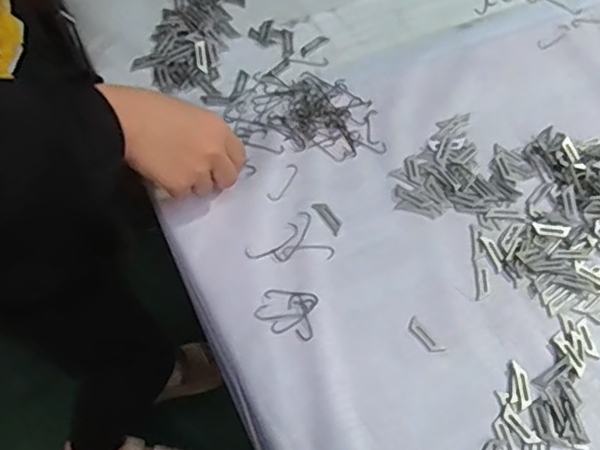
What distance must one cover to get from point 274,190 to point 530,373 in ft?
0.867

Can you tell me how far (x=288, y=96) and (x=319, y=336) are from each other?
0.249 meters

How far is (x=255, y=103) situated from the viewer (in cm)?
59.7

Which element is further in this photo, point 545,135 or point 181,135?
point 545,135

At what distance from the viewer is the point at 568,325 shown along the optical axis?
0.456m

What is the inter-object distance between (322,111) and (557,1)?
1.003 ft

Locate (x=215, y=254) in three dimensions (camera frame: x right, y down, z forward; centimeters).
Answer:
(-6.7, 2.6, 50.5)

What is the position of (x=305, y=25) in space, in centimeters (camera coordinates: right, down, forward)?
(1.0, -20.0, 64.9)

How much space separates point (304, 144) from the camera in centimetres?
56.9

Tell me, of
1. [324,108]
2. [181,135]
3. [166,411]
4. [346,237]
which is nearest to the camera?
[181,135]

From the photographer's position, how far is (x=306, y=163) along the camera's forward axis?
55.8cm

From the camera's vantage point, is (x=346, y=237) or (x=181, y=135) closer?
(x=181, y=135)

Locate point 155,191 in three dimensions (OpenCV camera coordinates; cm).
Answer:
(-12.0, -2.5, 54.1)

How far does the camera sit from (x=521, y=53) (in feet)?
2.048

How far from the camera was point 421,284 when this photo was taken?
48.5 centimetres

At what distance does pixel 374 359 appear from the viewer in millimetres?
448

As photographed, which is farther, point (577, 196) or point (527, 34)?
point (527, 34)

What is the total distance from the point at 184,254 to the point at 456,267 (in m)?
0.224

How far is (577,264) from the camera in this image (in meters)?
0.485

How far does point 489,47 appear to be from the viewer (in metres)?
0.630

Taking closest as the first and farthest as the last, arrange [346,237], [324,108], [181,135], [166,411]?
1. [181,135]
2. [346,237]
3. [324,108]
4. [166,411]

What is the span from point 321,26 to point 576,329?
0.394 meters

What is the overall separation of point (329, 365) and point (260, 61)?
323mm
